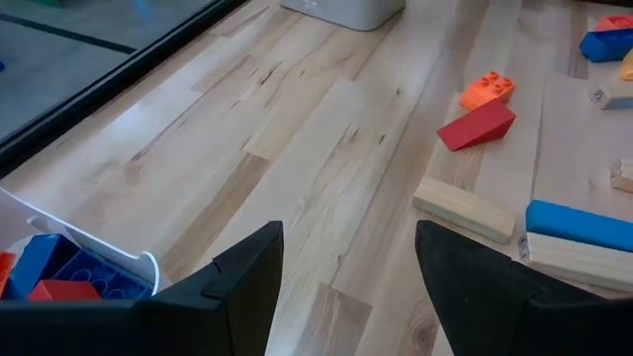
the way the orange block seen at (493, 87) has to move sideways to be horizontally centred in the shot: left.
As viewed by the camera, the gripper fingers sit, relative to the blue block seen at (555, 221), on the left.
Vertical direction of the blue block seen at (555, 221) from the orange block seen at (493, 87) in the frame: down
